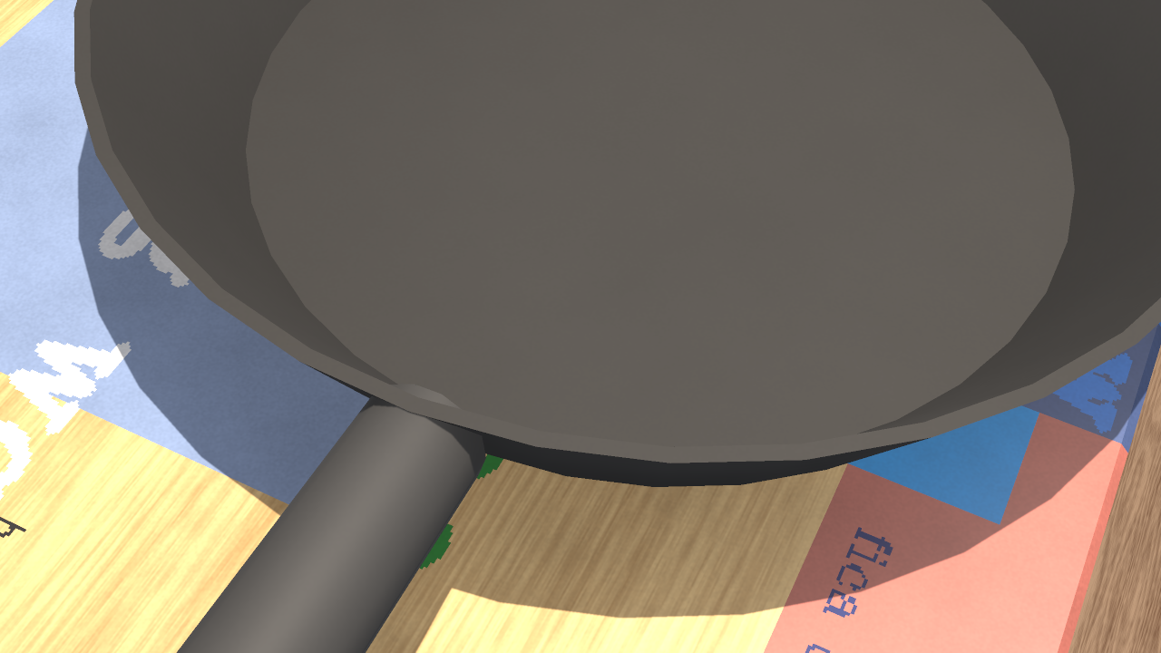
(1) Tell me the distance from the camera to the surface at (895, 403). Use mm. Number only.
Solution: 281
(2) Estimate the camera's range to the surface at (203, 220). Use mm. Number only.
Solution: 277
(3) Where along the depth axis is the surface at (71, 115), counting from the camera (mm)? Number only.
Solution: 331
(4) dist the surface at (285, 35) to the surface at (245, 96) (mm)? Number only.
Solution: 24
(5) does the surface at (245, 96) sit further than 260 mm away from the lens
Answer yes or no.
Solution: Yes.
(6) Tell me which of the surface at (285, 35) and the surface at (404, 404) is more distant from the lens.
Solution: surface at (285, 35)
(7) Find the distance between the surface at (973, 311) and the camera. Use mm. Number only.
Solution: 296
(8) Give an estimate of the distance between the surface at (895, 403) and the surface at (203, 220). Use mm. Number only.
Solution: 138
